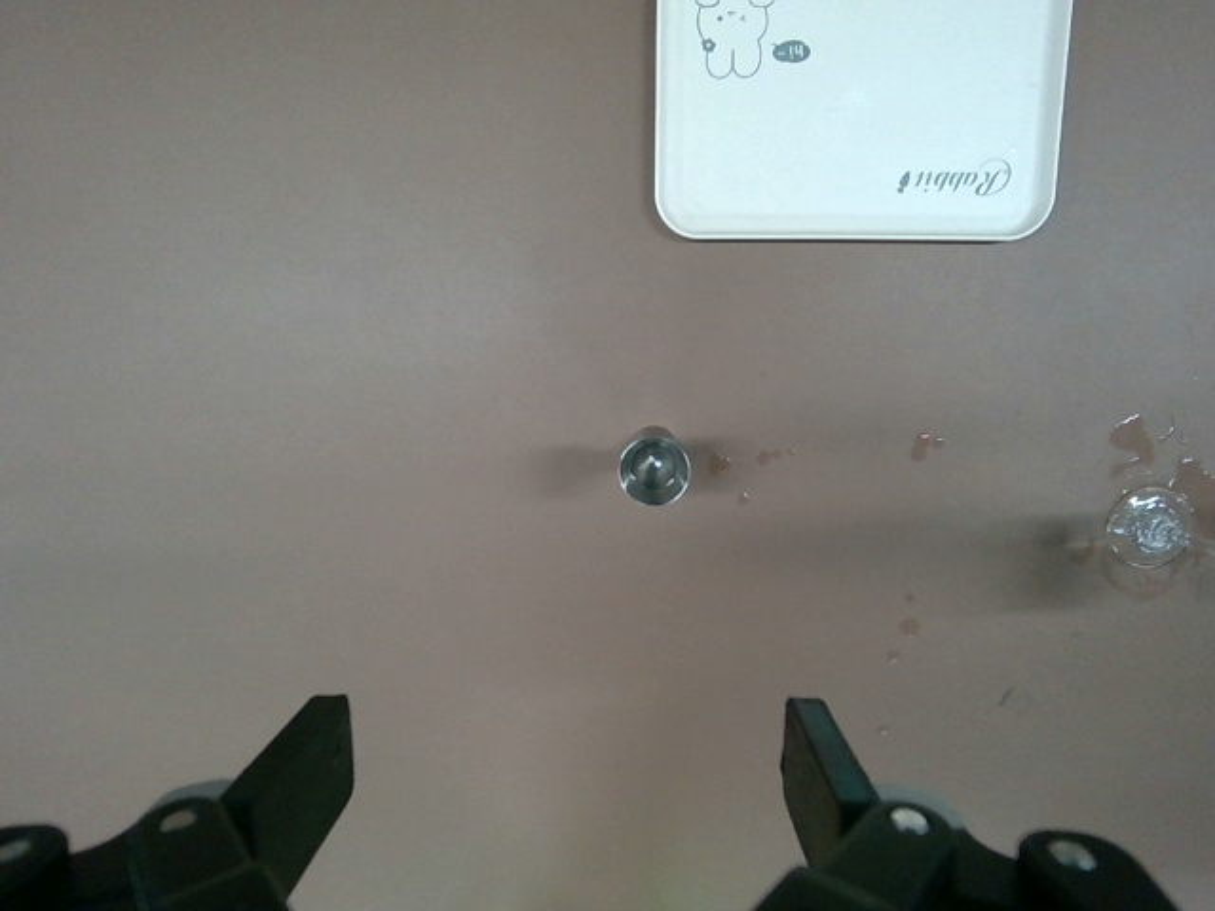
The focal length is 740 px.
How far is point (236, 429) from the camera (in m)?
0.605
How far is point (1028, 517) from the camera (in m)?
0.611
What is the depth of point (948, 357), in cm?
59.1
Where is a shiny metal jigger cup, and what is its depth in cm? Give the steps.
Pixel: (655, 465)
Edge pixels: (628, 442), (680, 494)
Size in the image = √((680 − 628)² + (494 − 442)²) = 74 px
Real size ≈ 5.8 cm
Distance = focal length × real size / size in the image = 740 × 5.8 / 74 = 58.0 cm
